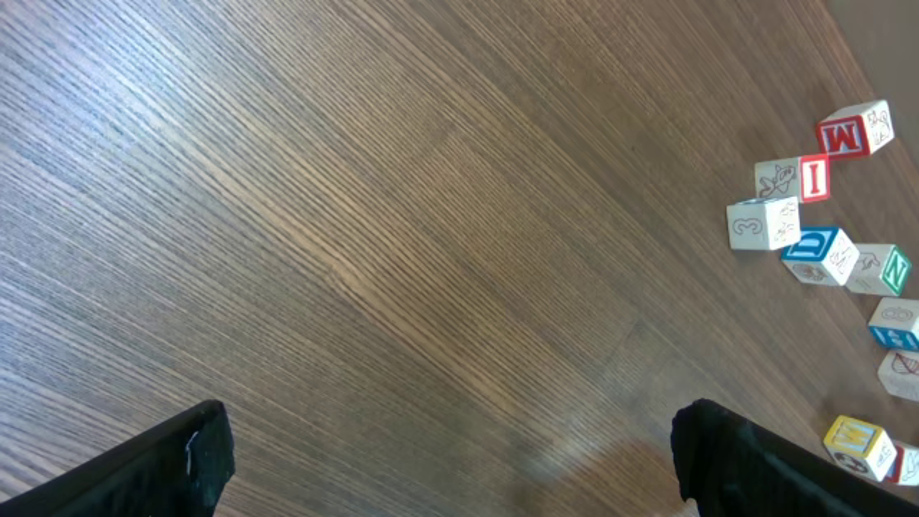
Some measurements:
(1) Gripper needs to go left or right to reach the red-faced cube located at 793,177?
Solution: Right
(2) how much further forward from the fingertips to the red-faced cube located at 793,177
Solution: 224 mm
